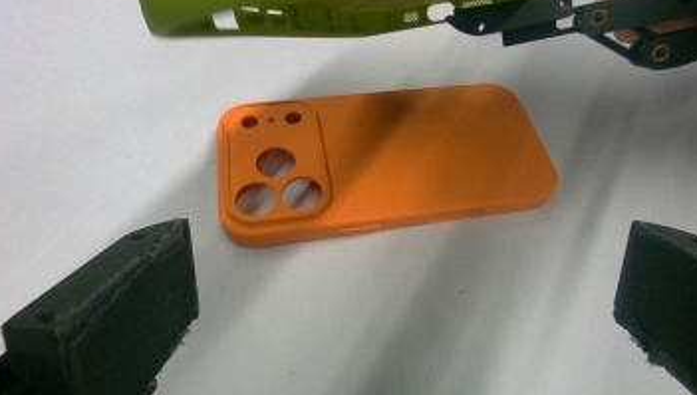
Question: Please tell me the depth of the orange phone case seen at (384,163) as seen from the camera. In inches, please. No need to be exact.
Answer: 8 inches, roughly.

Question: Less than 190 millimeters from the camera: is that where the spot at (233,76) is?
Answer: no

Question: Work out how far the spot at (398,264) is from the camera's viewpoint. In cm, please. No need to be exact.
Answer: Around 18 centimeters.

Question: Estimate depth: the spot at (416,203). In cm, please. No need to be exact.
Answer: Somewhere near 18 centimeters.

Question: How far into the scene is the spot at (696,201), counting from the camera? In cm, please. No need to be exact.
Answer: Looks like 20 centimeters.

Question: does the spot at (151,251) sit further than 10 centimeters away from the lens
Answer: no

